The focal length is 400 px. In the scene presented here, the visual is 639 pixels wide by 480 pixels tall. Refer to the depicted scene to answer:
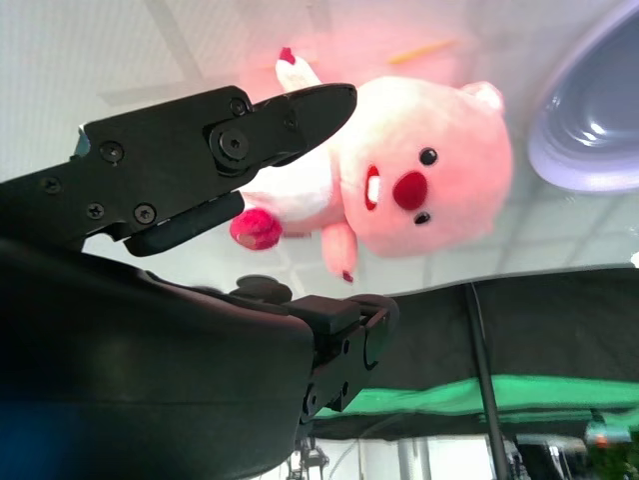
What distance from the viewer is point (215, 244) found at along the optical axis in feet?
1.418

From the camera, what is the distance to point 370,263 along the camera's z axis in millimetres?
495

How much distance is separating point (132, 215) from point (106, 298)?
0.071ft

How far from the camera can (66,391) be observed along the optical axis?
52mm

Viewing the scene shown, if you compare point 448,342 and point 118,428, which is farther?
point 448,342

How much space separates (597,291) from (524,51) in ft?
2.580

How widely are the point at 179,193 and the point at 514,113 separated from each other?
29.2 cm

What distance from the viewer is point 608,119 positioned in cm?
29.6

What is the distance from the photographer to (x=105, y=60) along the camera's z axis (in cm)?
23.5

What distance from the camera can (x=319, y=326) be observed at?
112mm

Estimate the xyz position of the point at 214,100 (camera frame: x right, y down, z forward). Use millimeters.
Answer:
(-23, -31, 85)

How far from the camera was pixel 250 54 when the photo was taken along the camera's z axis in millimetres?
239

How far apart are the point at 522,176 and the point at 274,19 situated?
0.262 metres

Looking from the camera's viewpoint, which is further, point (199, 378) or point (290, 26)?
point (290, 26)

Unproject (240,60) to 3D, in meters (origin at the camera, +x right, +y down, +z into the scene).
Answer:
(-0.051, -0.113, 0.242)

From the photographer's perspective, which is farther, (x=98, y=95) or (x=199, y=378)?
(x=98, y=95)

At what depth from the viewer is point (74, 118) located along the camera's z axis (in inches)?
10.68
